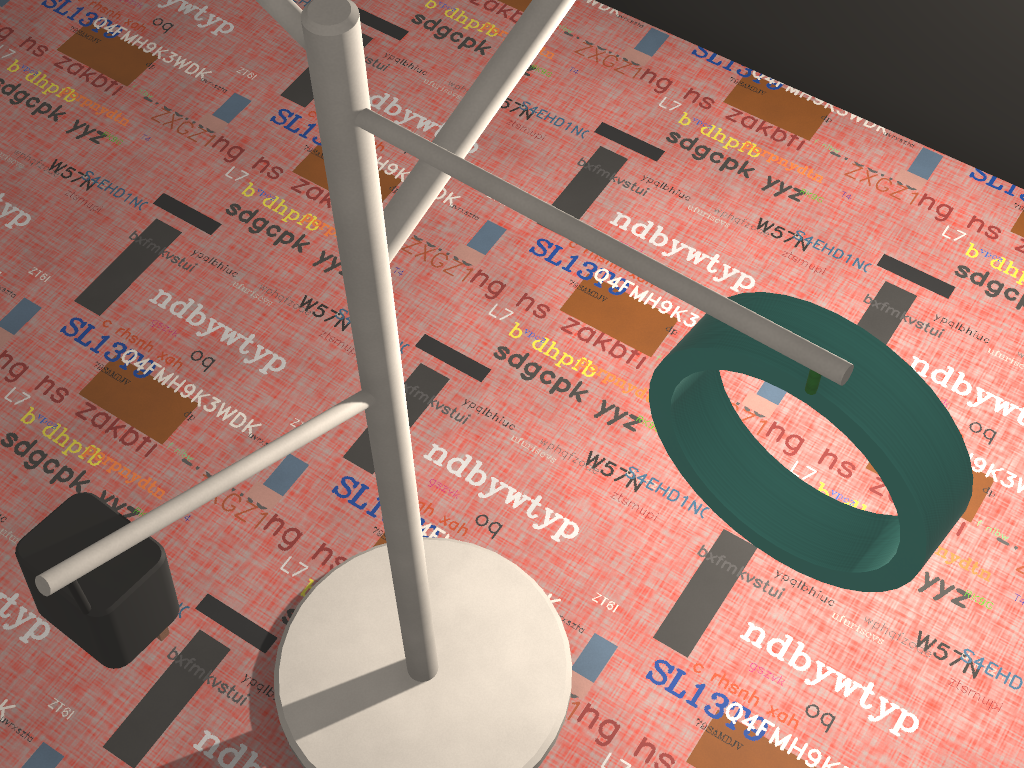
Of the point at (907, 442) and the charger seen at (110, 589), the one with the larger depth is the charger seen at (110, 589).
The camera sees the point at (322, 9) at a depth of 42.1 centimetres.
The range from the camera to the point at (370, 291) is 51.3 centimetres.
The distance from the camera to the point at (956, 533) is 84.8 centimetres.
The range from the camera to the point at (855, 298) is 93.7 centimetres.
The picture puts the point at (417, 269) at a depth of 95.2 centimetres.
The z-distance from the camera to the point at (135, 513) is 85.9 centimetres.
